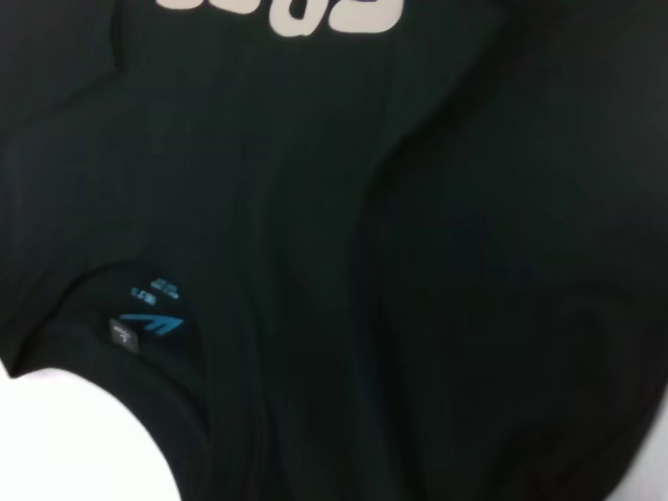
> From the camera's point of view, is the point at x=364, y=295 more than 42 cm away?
No
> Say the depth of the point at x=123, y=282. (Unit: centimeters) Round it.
About 31 cm
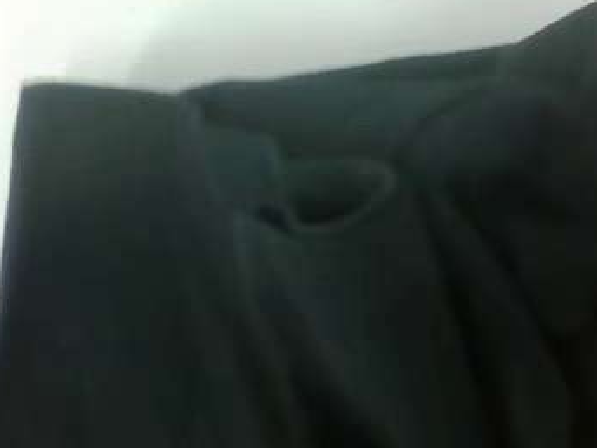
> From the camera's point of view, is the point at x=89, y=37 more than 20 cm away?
Yes
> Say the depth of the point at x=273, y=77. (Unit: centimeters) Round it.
About 33 cm
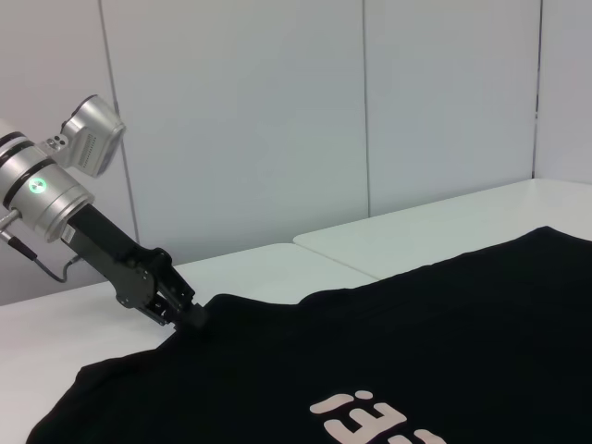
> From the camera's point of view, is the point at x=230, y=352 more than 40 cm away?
Yes
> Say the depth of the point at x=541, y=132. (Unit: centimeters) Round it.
About 113 cm
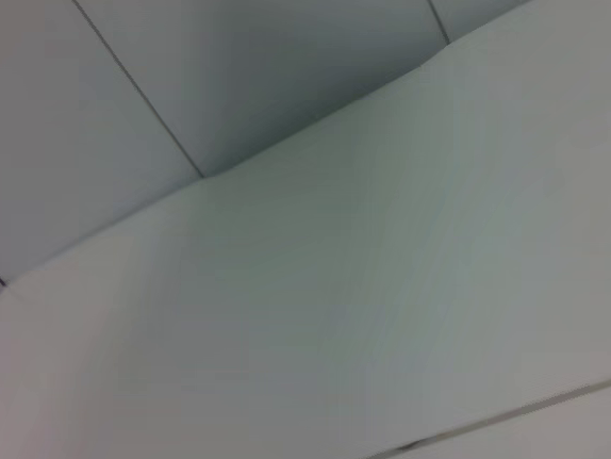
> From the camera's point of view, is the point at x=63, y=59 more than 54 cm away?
Yes
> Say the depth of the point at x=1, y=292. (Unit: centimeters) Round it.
About 108 cm
